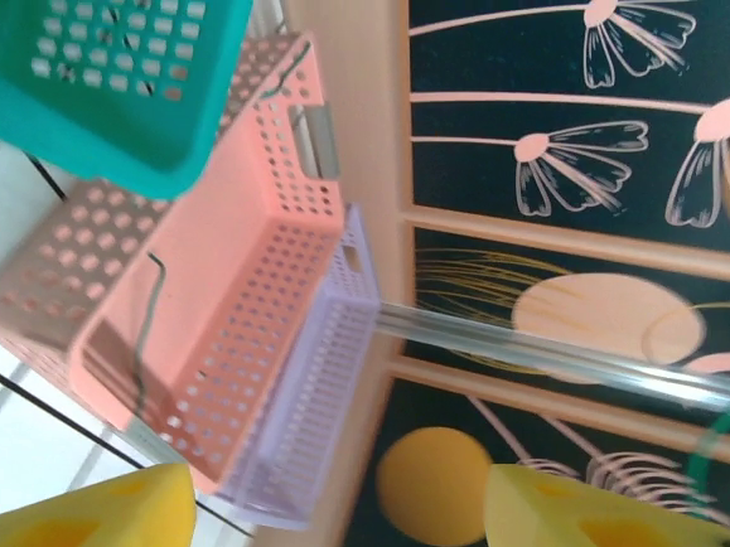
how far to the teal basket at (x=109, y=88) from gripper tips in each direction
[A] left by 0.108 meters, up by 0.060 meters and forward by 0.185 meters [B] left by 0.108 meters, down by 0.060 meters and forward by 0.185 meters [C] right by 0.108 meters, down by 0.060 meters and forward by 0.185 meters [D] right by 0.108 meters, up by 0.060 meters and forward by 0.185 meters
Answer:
A
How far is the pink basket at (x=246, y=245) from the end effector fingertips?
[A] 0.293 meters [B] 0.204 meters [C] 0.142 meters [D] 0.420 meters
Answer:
D
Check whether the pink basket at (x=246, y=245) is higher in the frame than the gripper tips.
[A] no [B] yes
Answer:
B
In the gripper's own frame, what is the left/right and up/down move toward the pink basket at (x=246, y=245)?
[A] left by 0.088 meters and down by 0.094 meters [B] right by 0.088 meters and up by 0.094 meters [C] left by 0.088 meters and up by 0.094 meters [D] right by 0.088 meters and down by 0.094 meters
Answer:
A
